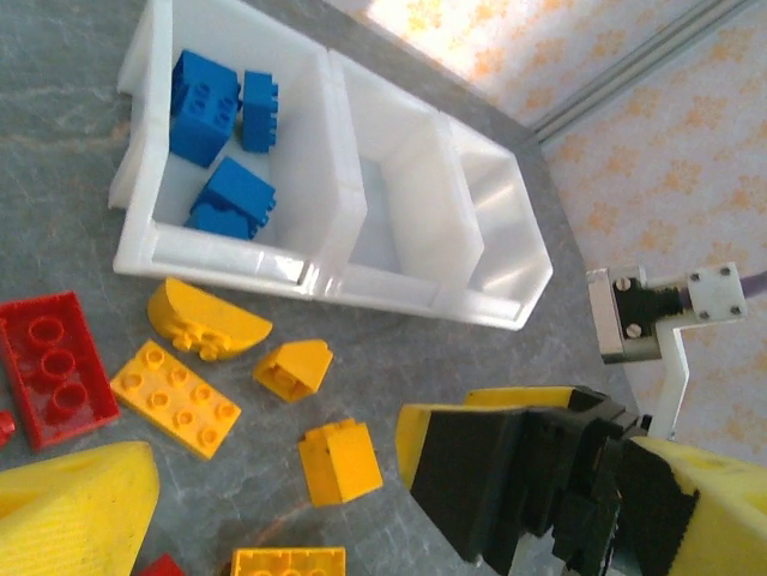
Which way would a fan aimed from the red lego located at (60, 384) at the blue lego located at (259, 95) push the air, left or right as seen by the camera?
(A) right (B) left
A
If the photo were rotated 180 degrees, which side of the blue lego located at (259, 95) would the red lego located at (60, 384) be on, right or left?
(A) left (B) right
B
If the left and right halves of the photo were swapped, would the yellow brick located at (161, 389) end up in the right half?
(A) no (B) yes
B
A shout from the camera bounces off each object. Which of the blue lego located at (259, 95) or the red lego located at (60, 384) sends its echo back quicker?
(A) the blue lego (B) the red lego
B
